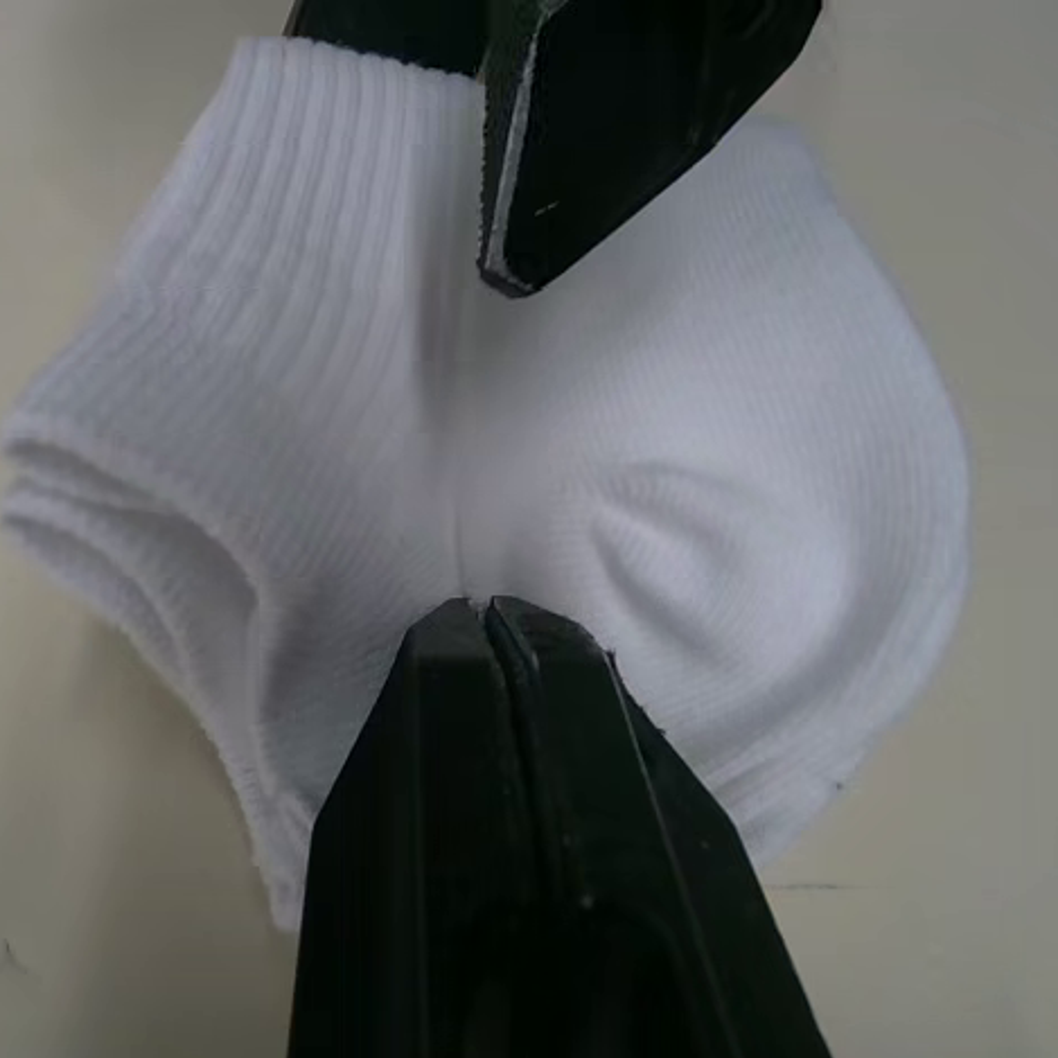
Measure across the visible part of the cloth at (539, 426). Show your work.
Actual span ≈ 10.0 cm
Edge pixels: (170, 682), (842, 218)
Span in the image = sqrt((842 - 170)^2 + (682 - 218)^2) = 817 px
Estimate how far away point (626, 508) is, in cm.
10.1
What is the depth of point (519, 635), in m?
0.078
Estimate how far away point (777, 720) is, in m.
0.092
